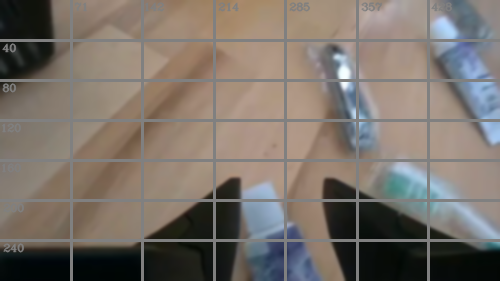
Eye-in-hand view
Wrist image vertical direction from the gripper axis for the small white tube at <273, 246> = down
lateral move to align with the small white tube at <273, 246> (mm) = left: 4
